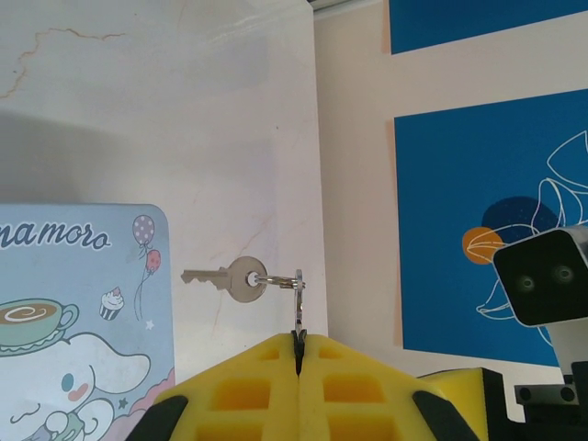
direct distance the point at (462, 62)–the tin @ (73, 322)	64.5 cm
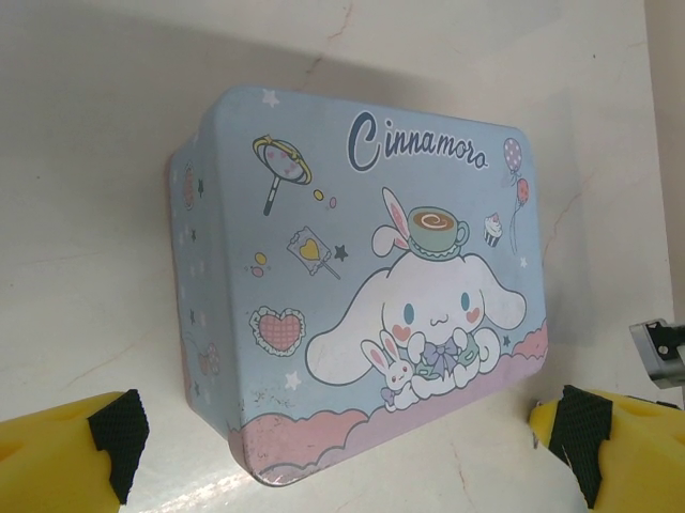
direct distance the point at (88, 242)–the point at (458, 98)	25.4 cm
